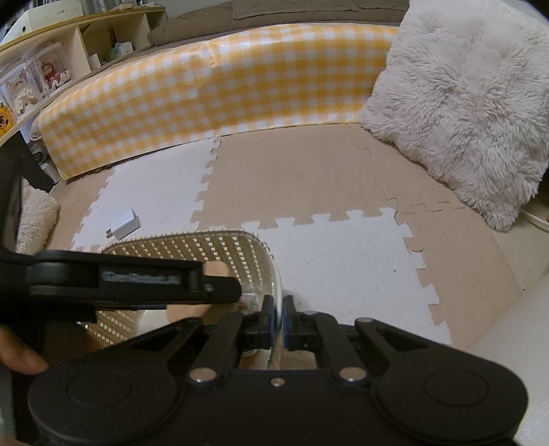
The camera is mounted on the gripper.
Prompt: depth of the spot at pixel x=385, y=171
Answer in inches.
Response: 15.3 in.

Prompt: What depth would a depth sensor at the camera report for the spot at pixel x=206, y=95? Answer in inches.
Response: 17.5 in.

Prompt: I'd like to know which is nearer the camera: the spot at pixel x=320, y=252 or the spot at pixel x=384, y=176.
Response: The spot at pixel x=320, y=252.

Prompt: Determine whether the spot at pixel x=433, y=168 is positioned at a distance of less than 8 in from the camera.
Response: Nope.

Prompt: What's the distance to the spot at pixel x=164, y=130 from the camera position? Answer in inches.
Response: 20.0 in.

Prompt: How far is the spot at pixel x=247, y=71 from me, looking through this camera? Answer in inches.
Response: 16.1 in.

Prompt: Estimate the real-world distance between the spot at pixel x=384, y=176 and the spot at pixel x=247, y=71. Answer in inches.
Response: 12.5 in.

